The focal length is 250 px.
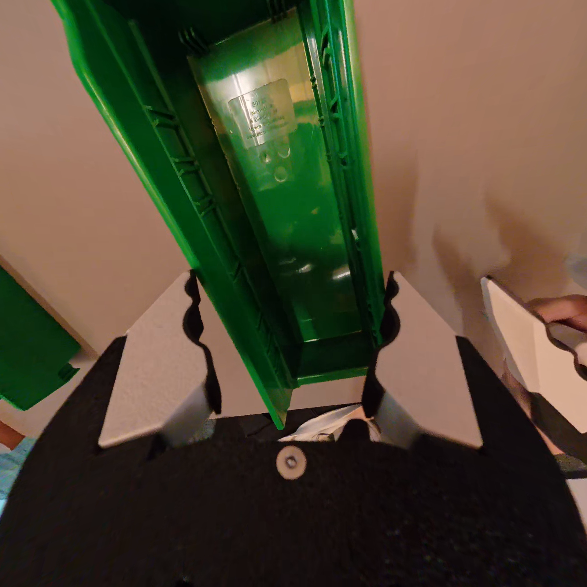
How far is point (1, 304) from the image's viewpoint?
0.287 m

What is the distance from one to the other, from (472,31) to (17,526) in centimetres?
31.3

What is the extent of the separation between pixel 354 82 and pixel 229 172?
0.119 meters

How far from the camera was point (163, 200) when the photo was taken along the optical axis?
4.67 inches

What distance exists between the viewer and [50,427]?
59 mm

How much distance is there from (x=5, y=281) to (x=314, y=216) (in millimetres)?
379

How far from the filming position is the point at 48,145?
0.225 metres

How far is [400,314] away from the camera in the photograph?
0.096 m

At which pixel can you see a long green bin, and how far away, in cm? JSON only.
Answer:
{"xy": [286, 197], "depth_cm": 19.8}

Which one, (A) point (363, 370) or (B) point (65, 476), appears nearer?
(B) point (65, 476)

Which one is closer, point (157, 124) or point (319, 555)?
point (319, 555)

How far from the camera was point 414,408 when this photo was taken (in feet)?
0.210

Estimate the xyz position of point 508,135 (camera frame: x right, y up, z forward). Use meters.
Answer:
(0.178, 0.131, 0.204)

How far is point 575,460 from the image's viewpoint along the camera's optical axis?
1.781m

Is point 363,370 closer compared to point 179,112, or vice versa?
point 179,112

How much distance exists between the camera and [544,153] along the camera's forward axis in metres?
0.209

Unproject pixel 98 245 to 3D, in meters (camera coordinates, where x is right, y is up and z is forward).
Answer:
(-0.219, 0.054, 0.277)

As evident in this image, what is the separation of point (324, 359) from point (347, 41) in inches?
9.09
